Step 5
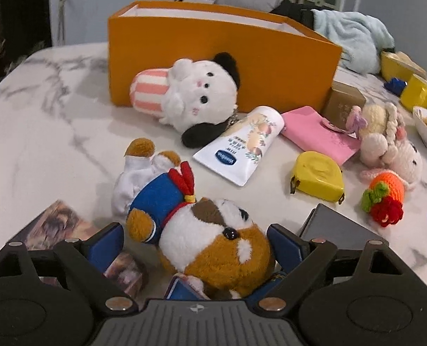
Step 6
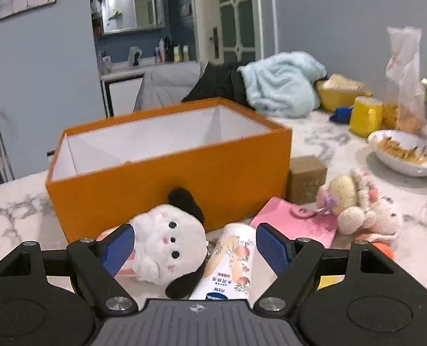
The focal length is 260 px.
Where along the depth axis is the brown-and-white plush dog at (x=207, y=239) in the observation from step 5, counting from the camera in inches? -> 5
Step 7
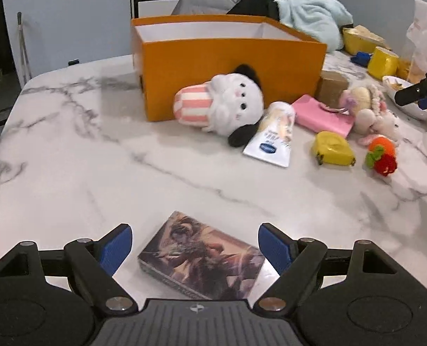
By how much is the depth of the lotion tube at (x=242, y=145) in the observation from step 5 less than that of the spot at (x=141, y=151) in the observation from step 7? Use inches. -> 2
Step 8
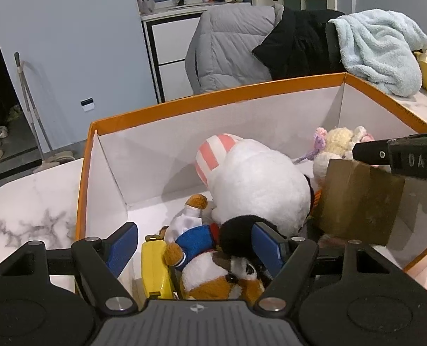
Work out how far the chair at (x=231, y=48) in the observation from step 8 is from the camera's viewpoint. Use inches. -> 29
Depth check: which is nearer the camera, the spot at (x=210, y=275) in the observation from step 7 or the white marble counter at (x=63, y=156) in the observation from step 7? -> spot at (x=210, y=275) in the observation from step 7
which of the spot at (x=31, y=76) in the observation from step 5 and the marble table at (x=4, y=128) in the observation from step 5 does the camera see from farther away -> spot at (x=31, y=76) in the observation from step 5
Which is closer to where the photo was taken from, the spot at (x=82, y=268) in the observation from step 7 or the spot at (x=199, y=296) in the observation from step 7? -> spot at (x=82, y=268) in the observation from step 7
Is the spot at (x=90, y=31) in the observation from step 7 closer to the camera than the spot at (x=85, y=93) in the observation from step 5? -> no
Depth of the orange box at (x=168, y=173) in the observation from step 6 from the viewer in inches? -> 11
